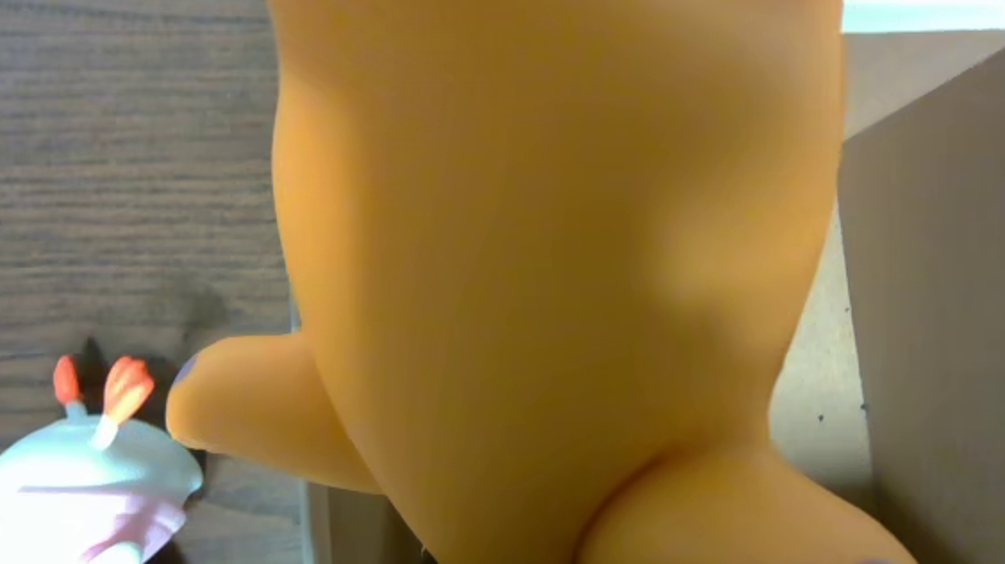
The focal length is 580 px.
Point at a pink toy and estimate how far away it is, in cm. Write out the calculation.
Position in the image: (84, 489)
Opposite edges: (2, 454), (153, 554)
Size in pixels = sqrt((153 - 2)^2 + (554 - 454)^2) = 181 px
True size ≈ 5.0 cm
Depth = focal length * true size / size in pixels = 580 * 5.0 / 181 = 16.0 cm
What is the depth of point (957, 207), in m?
0.169
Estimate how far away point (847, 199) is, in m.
0.222
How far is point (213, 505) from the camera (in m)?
0.206
